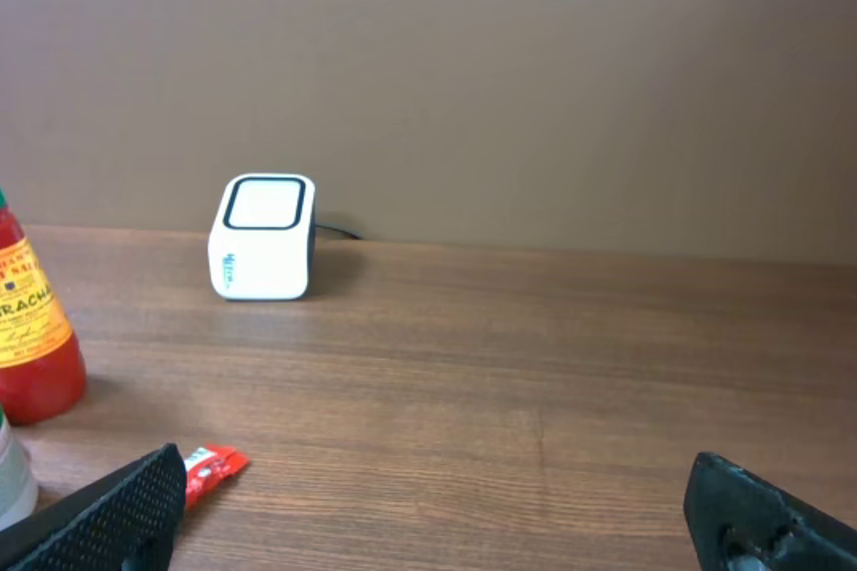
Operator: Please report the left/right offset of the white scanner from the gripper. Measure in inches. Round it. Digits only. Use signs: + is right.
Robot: -6
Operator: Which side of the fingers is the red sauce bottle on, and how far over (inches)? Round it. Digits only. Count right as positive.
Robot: -10
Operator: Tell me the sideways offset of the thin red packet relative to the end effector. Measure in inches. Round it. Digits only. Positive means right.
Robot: -5
